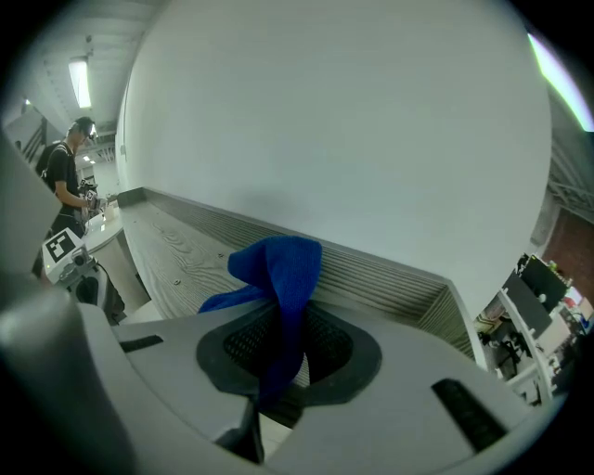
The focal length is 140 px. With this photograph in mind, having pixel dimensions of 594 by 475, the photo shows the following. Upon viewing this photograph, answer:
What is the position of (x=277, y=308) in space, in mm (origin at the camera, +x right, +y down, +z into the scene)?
(-13, 52, 90)

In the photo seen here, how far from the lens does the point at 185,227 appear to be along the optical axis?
0.222 meters

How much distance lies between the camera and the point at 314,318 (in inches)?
3.23

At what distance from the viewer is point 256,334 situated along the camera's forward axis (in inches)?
2.76

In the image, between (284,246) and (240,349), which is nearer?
(240,349)

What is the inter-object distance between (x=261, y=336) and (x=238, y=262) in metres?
0.068

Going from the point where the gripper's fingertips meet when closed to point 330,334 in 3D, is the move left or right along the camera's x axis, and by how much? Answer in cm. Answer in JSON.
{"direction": "right", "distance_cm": 2.7}

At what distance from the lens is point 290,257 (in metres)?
0.105

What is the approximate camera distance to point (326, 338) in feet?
0.233

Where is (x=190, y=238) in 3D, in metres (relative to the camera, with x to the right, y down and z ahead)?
(-0.169, 0.008, 0.195)

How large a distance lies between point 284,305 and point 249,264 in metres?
0.050

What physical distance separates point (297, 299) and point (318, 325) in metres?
0.024

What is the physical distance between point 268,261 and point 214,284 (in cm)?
8.2

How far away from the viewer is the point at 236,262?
12.3 centimetres

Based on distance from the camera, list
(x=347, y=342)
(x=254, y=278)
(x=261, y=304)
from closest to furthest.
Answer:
(x=347, y=342) < (x=261, y=304) < (x=254, y=278)

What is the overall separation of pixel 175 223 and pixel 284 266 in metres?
0.274

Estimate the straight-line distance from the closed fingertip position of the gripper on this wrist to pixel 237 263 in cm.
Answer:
5.6

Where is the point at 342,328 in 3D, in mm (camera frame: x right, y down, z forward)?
(24, 49, 62)

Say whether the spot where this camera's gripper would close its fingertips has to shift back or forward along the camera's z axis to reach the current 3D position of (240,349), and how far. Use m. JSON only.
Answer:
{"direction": "back", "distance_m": 0.049}

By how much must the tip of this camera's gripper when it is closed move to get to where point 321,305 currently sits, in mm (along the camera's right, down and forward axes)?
(25, -4, -18)

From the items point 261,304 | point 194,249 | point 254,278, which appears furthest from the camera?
point 194,249

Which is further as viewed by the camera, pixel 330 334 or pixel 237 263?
pixel 237 263

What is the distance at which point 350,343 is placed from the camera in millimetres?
53

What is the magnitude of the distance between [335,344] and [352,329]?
0.55 inches

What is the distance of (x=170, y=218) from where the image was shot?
25.2cm

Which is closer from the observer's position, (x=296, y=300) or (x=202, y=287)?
(x=296, y=300)

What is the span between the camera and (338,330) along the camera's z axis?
0.063 meters
